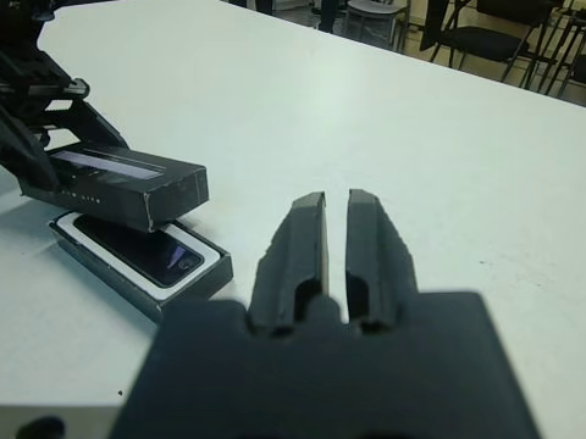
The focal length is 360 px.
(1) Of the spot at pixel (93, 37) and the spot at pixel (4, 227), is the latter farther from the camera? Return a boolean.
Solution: False
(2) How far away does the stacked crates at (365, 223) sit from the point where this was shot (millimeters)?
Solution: I can't spot any stacked crates.
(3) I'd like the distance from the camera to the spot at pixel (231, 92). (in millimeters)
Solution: Approx. 462 millimeters.
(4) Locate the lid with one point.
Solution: (127, 179)
